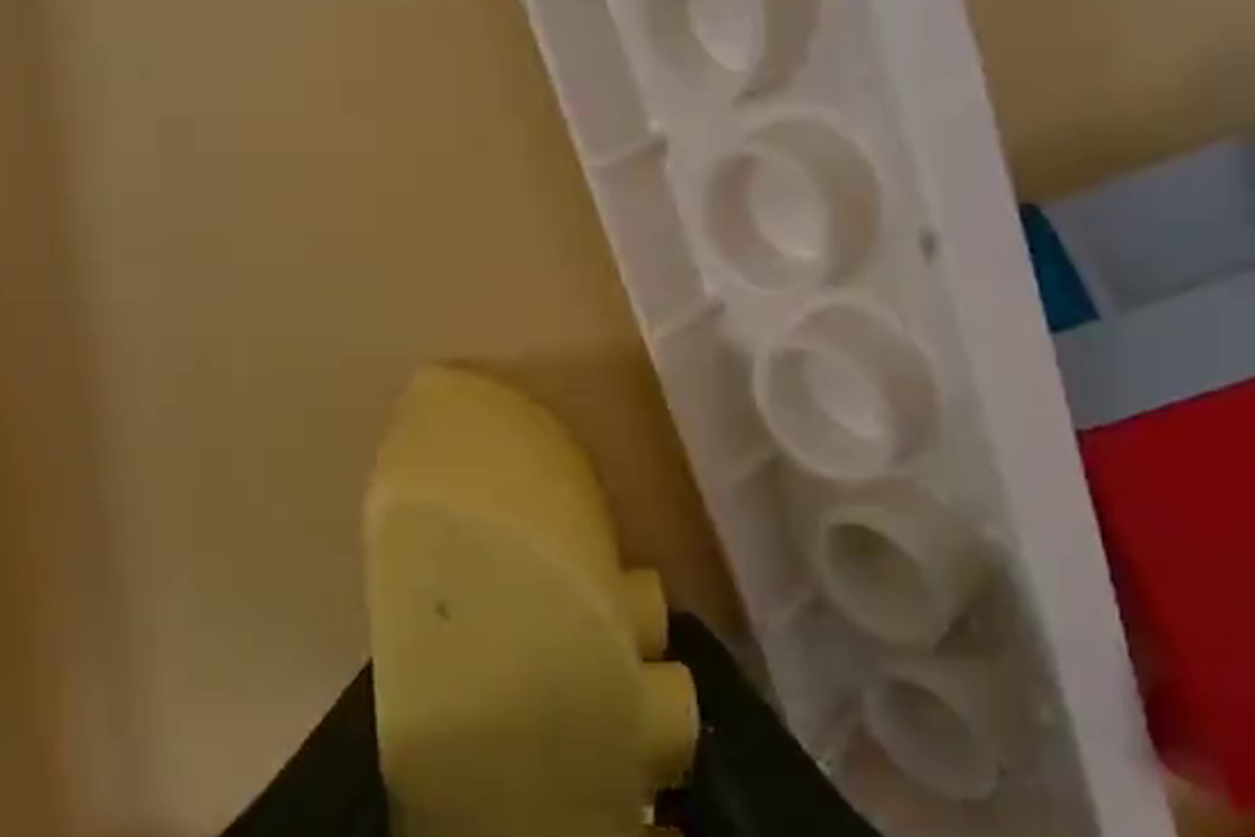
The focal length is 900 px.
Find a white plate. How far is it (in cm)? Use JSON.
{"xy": [1011, 362], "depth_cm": 6.3}
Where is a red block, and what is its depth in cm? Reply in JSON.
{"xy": [1196, 568], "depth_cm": 7.1}
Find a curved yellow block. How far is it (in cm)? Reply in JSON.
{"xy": [492, 682], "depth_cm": 6.4}
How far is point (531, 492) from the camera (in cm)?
6.8
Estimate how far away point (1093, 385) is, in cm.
7.4
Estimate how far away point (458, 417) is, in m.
0.075
